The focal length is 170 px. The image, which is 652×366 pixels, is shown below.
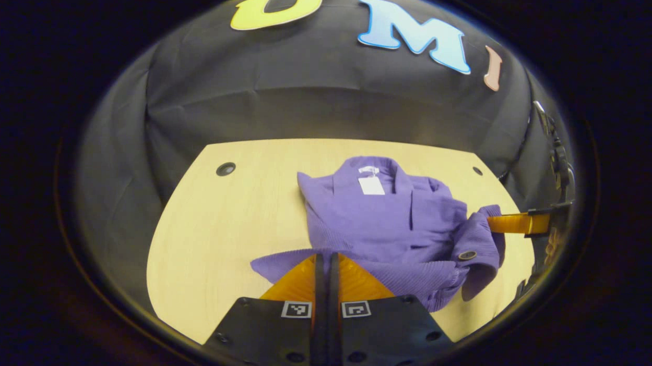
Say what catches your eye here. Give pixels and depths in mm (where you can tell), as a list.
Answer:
- buttoned cuff (466,255)
- light wooden table (222,229): 269 mm
- black cloth wall (306,99): 441 mm
- purple shirt (381,224): 273 mm

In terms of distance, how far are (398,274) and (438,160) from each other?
54.5 cm

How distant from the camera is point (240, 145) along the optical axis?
50.8 cm

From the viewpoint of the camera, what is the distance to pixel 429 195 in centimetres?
29.7

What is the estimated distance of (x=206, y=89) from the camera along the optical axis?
0.368 metres

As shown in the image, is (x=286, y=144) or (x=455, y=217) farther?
(x=286, y=144)

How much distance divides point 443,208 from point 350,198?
0.194m

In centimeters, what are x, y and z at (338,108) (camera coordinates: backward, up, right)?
(-46.5, 25.9, 3.8)

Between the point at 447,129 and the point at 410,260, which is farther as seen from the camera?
the point at 447,129

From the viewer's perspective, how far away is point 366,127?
1.694 feet

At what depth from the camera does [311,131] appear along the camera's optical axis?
20.68 inches

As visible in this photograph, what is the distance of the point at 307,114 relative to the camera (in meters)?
0.481

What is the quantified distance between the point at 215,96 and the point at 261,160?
1.063 ft

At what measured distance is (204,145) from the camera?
21.11 inches

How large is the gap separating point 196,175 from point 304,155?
0.339 m

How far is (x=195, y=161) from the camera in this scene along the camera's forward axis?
0.428 metres

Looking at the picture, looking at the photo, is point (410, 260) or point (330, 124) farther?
point (330, 124)

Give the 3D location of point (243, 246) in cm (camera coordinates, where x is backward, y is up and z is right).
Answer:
(-25.0, -12.6, -14.6)
